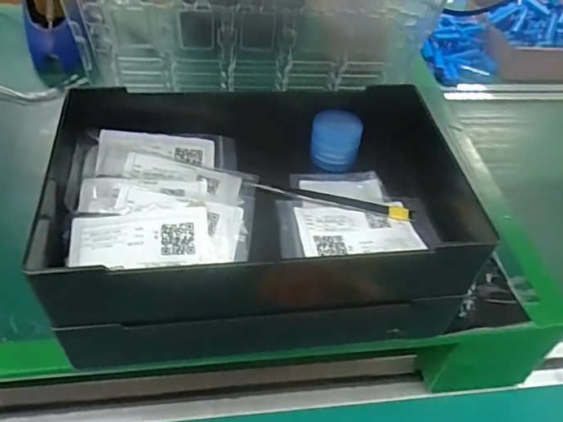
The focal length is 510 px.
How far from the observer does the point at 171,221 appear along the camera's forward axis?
0.319 m

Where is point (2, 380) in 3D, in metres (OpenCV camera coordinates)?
(-0.182, 0.110, 0.337)

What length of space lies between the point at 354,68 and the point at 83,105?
0.209 meters

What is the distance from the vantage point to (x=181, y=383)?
0.431 meters

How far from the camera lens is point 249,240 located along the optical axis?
1.072ft

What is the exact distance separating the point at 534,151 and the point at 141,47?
0.586m

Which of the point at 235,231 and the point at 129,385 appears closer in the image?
the point at 235,231

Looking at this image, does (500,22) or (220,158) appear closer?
(220,158)

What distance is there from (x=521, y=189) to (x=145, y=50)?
527 millimetres

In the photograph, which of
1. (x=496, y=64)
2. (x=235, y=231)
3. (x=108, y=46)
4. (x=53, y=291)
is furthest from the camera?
(x=496, y=64)

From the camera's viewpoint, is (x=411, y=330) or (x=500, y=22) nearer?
(x=411, y=330)

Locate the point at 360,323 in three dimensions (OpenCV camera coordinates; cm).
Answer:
(5.5, 7.7, 35.3)

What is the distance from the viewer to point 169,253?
308 mm

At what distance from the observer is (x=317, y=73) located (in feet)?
1.373

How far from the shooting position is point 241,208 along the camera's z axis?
0.335 m

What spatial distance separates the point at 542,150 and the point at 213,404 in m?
0.579

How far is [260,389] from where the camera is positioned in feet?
1.451

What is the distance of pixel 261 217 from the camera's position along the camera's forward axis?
1.123ft

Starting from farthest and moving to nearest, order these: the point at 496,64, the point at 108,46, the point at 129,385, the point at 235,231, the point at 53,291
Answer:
1. the point at 496,64
2. the point at 129,385
3. the point at 108,46
4. the point at 235,231
5. the point at 53,291

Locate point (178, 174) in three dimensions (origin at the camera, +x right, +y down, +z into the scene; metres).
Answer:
(-0.071, -0.025, 0.353)

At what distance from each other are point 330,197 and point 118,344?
0.173 m

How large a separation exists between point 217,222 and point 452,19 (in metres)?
0.697

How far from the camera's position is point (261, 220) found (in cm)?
34.1
